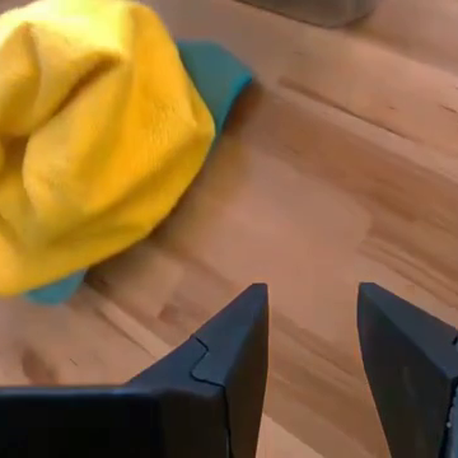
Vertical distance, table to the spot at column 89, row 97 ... 0.08 m.
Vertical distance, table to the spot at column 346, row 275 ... 0.00 m.
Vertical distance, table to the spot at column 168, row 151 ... 0.05 m.
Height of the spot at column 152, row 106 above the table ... 0.06 m.
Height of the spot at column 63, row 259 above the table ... 0.04 m.
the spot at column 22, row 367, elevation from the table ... 0.00 m.
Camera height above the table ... 0.24 m.
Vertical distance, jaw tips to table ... 0.13 m.
